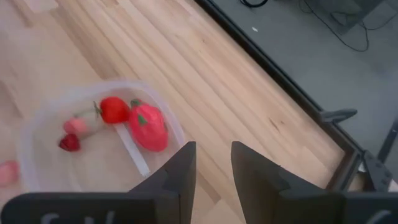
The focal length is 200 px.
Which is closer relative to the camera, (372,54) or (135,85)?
(135,85)

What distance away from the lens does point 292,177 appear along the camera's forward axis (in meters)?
0.07

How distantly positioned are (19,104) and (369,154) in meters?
0.58

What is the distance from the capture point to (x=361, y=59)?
214.2cm

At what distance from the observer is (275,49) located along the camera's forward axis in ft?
5.98

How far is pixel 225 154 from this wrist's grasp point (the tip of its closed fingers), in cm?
21.9

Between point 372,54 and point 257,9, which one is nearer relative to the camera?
point 257,9

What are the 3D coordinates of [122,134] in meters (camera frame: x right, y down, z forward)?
(-0.107, 0.031, 0.287)

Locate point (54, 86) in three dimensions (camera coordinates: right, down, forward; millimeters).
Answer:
(-210, -39, 293)

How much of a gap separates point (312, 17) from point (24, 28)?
2623mm

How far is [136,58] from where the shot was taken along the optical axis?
351mm

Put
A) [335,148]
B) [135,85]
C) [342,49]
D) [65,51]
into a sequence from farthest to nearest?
1. [342,49]
2. [335,148]
3. [65,51]
4. [135,85]

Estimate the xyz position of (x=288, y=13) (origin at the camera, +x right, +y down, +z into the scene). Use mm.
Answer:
(957, -1048, 2109)

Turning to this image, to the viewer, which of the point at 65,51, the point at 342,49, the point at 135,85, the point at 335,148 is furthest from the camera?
the point at 342,49

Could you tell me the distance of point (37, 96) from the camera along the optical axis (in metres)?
0.28

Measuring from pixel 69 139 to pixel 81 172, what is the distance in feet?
0.15

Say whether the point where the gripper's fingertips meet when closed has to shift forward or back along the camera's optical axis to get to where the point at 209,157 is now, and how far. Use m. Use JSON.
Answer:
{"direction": "forward", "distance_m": 0.202}

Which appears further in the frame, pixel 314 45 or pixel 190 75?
pixel 314 45

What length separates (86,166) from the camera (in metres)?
0.26

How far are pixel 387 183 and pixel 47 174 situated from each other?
1.779ft

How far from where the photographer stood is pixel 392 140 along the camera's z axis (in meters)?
1.75

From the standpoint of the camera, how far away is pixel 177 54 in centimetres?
38.0

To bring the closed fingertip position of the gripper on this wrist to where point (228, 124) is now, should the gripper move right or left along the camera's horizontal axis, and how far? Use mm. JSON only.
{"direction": "right", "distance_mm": 42}

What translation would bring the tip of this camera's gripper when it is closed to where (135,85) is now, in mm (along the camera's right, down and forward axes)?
(-99, -58, 175)

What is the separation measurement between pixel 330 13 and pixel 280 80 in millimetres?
2644

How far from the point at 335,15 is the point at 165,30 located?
280.9cm

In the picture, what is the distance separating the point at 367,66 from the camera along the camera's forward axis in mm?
2125
